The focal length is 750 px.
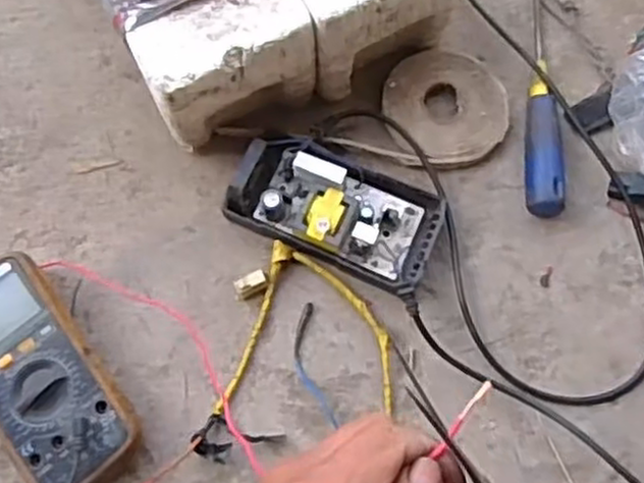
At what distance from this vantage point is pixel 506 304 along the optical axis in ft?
2.08

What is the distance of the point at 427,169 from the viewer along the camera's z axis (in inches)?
25.47

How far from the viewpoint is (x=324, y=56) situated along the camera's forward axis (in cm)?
59.0

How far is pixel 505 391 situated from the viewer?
0.60 m

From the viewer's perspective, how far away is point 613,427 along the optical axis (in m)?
0.61

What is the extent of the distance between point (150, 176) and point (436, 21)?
284 mm

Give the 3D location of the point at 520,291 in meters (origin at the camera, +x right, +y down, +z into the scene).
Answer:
(0.161, 0.039, 0.637)

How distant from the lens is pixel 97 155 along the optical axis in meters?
0.65

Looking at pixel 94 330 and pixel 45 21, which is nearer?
pixel 94 330

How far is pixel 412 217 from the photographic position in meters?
0.63

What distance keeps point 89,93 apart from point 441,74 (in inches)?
12.73

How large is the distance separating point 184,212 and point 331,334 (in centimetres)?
16.1

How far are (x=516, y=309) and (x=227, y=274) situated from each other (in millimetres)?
237

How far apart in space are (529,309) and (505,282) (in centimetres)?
2.7

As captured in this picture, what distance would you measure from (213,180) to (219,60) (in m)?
0.14

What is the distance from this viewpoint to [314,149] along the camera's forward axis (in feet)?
2.05

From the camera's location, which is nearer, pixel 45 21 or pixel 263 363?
pixel 263 363

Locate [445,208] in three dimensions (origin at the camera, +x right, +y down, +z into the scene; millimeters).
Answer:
(101, -29, 630)

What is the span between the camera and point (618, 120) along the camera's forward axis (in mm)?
659

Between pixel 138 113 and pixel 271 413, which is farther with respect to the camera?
pixel 138 113

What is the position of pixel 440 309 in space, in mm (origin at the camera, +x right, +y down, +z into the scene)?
(95, 52, 626)
